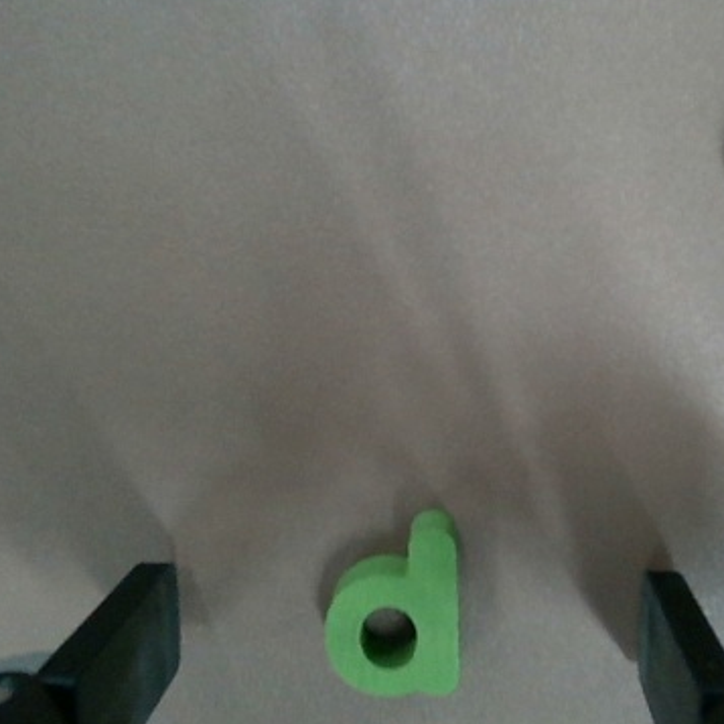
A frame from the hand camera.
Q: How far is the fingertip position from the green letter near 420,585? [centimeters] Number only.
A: 2.7
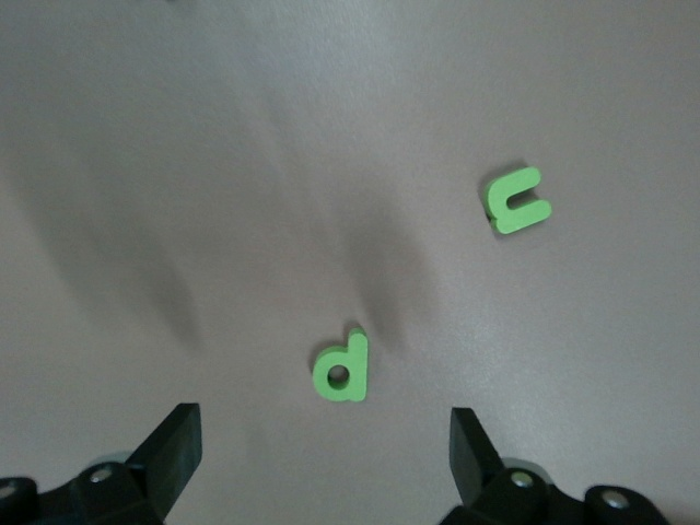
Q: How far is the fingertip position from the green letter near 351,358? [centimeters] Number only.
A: 3.8
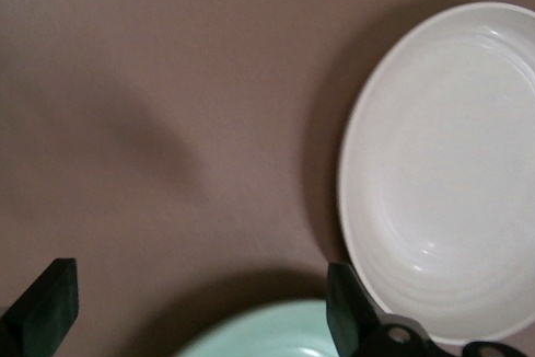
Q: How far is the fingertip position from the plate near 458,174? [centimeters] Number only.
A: 18.9
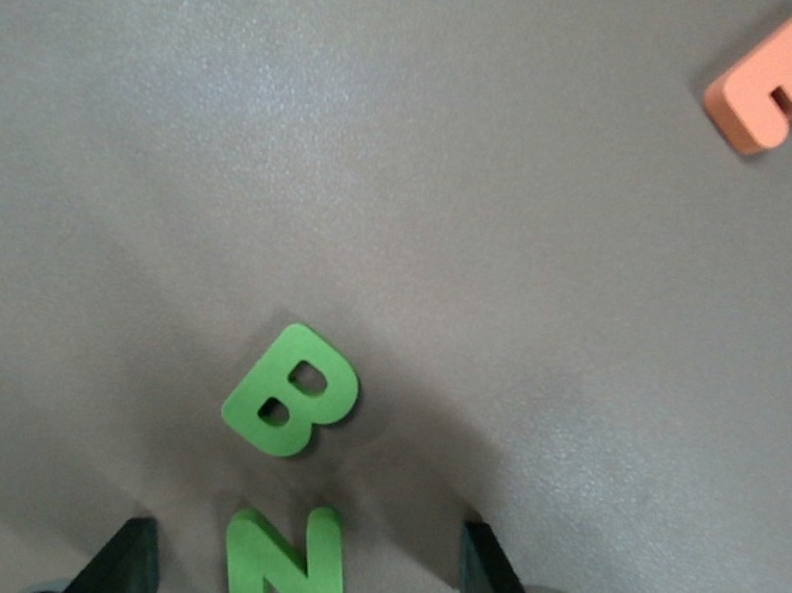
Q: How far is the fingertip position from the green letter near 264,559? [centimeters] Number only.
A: 2.9
